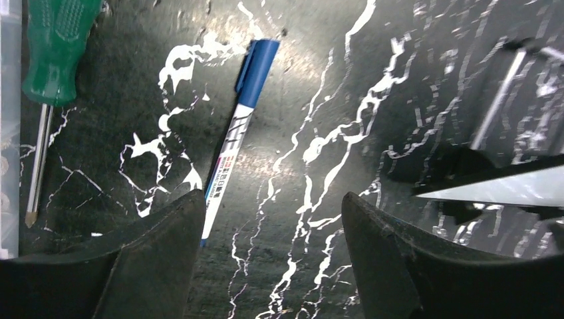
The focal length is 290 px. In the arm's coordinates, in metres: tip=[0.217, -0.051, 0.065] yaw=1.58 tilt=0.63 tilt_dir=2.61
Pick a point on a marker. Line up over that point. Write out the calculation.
Marker: pixel (236, 132)
Spot straight below the gripper: (245, 163)
Offset right in the picture: about -0.008 m
Offset up in the picture: about 0.024 m
Picture right, in the arm's axes = (cos(yaw), sin(yaw)) = (cos(1.58), sin(1.58)) = (-0.009, 1.000)
Picture up, in the arm's axes = (-sin(yaw), cos(yaw)) = (-1.000, -0.009)
Move = offset right * picture right + offset up * picture up = -0.008 * (-0.009, 1.000) + 0.024 * (-1.000, -0.009) = (-0.024, -0.008) m
New position = tip + move = (0.217, -0.051) + (-0.024, -0.008) = (0.193, -0.059) m
Length of the move = sqrt((-0.024)^2 + (-0.008)^2) = 0.025 m
Lined up before moving (within 0.02 m)? 0.025 >= 0.02, so no
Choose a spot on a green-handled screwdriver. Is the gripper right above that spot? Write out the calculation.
Green-handled screwdriver: pixel (56, 47)
Spot straight below the gripper: (245, 163)
Offset right in the picture: about -0.088 m
Offset up in the picture: about 0.073 m
Picture right, in the arm's axes = (cos(yaw), sin(yaw)) = (cos(1.58), sin(1.58)) = (-0.009, 1.000)
Picture up, in the arm's axes = (-sin(yaw), cos(yaw)) = (-1.000, -0.009)
Move = offset right * picture right + offset up * picture up = -0.088 * (-0.009, 1.000) + 0.073 * (-1.000, -0.009) = (-0.072, -0.089) m
New position = tip + move = (0.217, -0.051) + (-0.072, -0.089) = (0.145, -0.140) m
Length of the move = sqrt((-0.072)^2 + (-0.089)^2) = 0.114 m
Lined up (within 0.02 m)? 0.114 >= 0.02, so no
